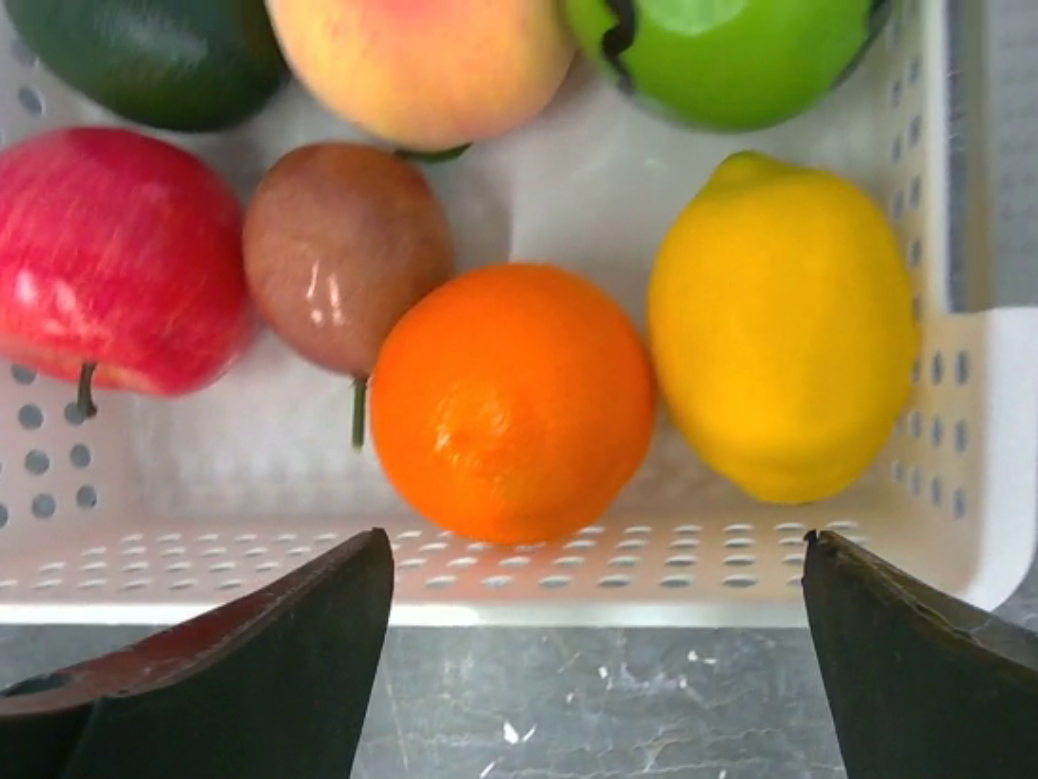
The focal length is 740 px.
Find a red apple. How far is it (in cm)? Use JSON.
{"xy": [122, 283], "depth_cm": 19.1}
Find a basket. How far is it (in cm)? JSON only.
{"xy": [156, 510], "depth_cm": 27.7}
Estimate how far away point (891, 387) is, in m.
0.176
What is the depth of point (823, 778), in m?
0.246
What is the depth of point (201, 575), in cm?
20.4
